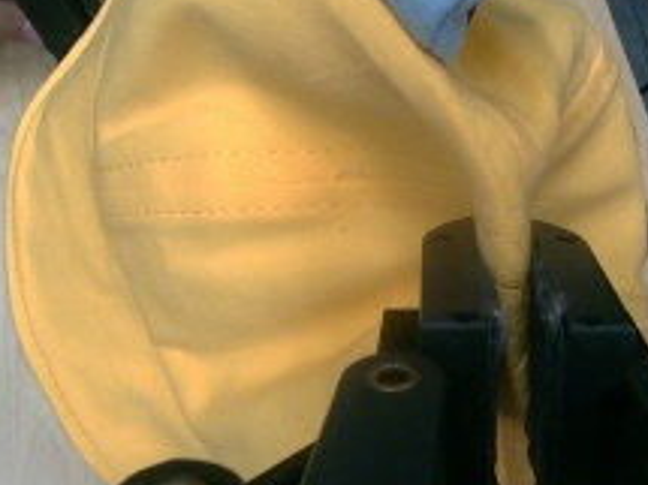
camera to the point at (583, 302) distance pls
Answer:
0.078 m
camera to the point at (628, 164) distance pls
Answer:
0.149 m
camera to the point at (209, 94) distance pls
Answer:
0.137 m
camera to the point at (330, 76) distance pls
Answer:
0.111 m
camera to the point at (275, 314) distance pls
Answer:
0.142 m
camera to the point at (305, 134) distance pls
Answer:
0.129 m
